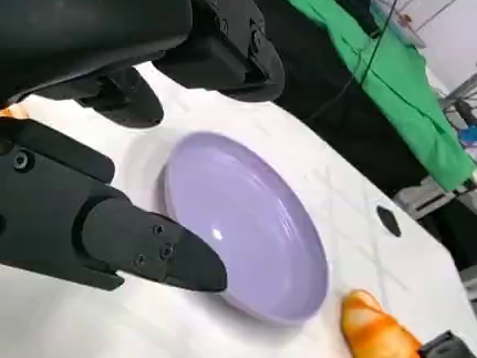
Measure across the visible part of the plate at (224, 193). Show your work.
Real span ≈ 19.5 cm
Opposite edges: (187, 136), (308, 318)
Apparent span = √((308 − 187)² + (318 − 136)²) = 219 px
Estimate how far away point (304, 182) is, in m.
0.590
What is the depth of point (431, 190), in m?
0.945
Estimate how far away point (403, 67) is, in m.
1.130
